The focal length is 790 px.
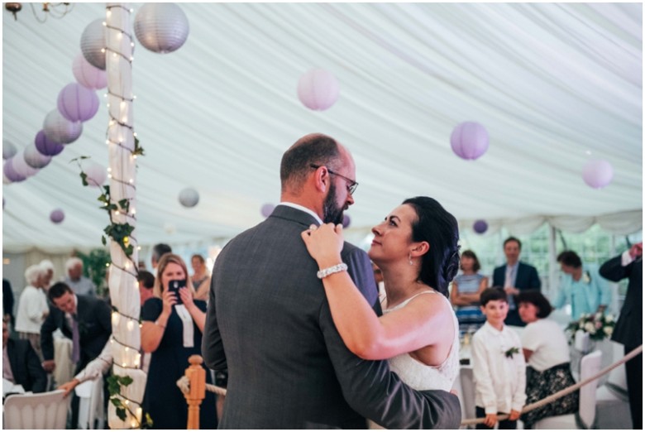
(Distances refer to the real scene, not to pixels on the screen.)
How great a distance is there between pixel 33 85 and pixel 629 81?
251 inches

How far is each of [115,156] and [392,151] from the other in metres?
4.88

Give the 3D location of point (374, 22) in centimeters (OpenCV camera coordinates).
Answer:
(37, -138, 562)

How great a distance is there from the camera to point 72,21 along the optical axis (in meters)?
7.09

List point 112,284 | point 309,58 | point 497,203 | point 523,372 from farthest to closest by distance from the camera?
point 497,203 > point 309,58 > point 523,372 > point 112,284

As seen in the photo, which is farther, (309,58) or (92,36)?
(309,58)

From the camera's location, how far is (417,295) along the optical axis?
181 centimetres

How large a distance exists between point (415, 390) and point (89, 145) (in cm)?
920

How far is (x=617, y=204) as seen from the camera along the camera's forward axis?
385 inches

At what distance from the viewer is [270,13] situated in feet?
19.5

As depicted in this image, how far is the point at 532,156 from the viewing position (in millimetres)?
7824

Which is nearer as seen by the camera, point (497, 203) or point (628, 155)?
point (628, 155)

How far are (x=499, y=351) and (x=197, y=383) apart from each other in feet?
6.26

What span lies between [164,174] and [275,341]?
9.43 metres

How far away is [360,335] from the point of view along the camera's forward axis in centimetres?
155

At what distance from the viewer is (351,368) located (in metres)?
1.58

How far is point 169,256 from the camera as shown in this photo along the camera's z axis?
14.7 feet

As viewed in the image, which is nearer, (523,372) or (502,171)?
(523,372)

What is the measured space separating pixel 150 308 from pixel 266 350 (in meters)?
2.90

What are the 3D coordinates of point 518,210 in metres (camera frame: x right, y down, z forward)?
(2.77, -0.08, 11.14)

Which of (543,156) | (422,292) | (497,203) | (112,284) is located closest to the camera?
(422,292)

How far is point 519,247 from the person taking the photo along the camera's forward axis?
7191 mm

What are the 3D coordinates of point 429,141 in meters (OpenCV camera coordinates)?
(1.07, -0.74, 7.85)
